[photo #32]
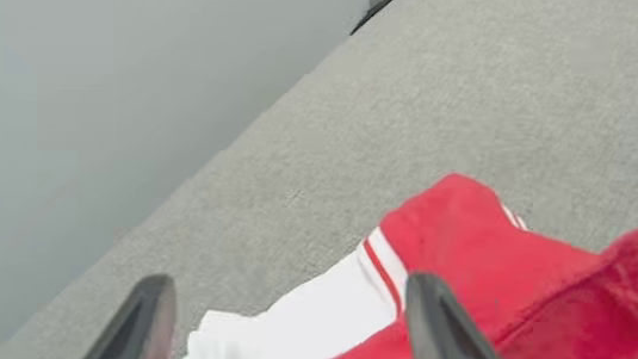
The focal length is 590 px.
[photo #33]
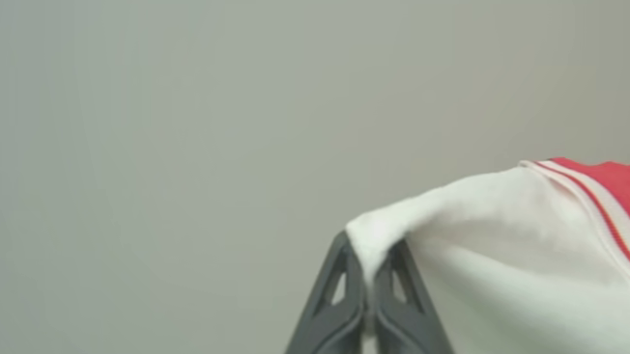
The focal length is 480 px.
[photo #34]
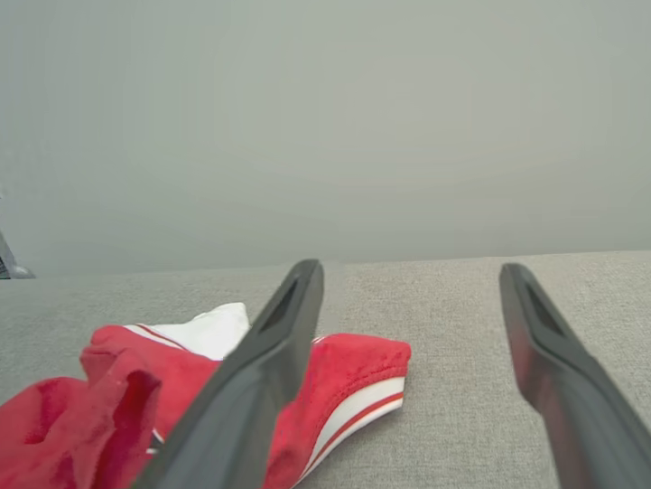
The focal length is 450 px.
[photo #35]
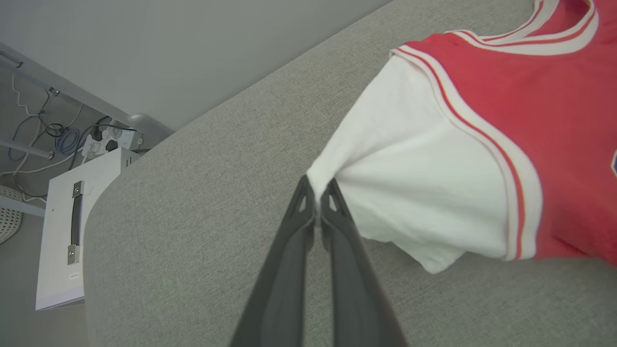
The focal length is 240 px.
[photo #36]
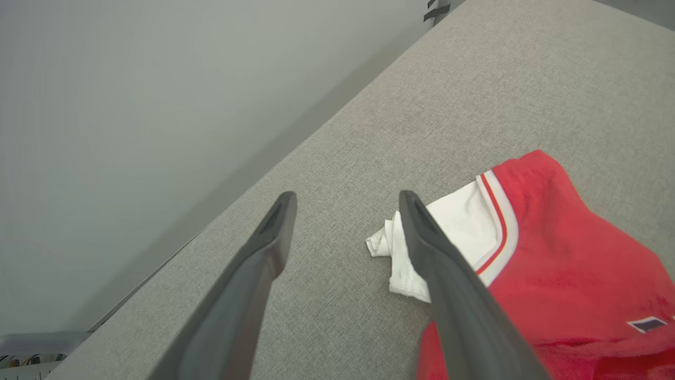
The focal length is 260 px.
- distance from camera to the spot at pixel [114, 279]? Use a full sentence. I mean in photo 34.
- From the lens, the spot at pixel [114, 279] is about 49.1 centimetres away.
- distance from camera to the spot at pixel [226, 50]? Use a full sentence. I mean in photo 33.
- From where the picture was taken, the spot at pixel [226, 50] is about 38.1 centimetres away.
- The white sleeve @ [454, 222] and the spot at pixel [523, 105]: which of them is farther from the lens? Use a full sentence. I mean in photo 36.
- Of the white sleeve @ [454, 222] and the spot at pixel [523, 105], the one with the larger depth is the spot at pixel [523, 105].
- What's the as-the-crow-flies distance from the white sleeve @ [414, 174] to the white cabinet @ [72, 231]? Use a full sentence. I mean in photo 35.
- The vector from the white sleeve @ [414, 174] to the white cabinet @ [72, 231] has a length of 75.1 centimetres.
